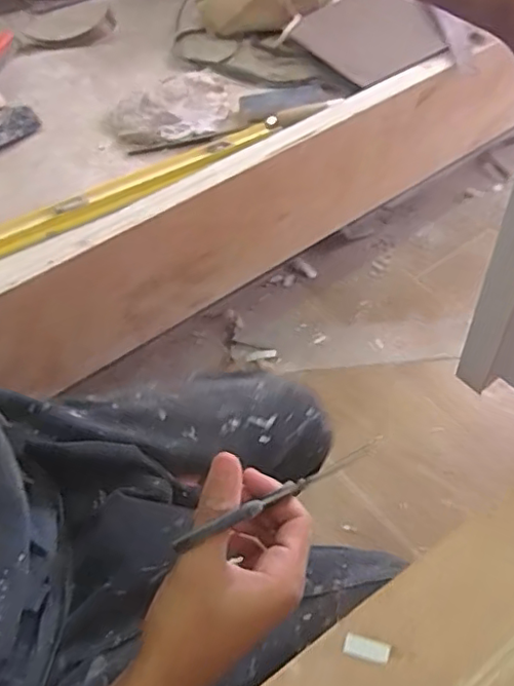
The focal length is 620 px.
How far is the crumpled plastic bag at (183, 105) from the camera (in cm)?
92.0
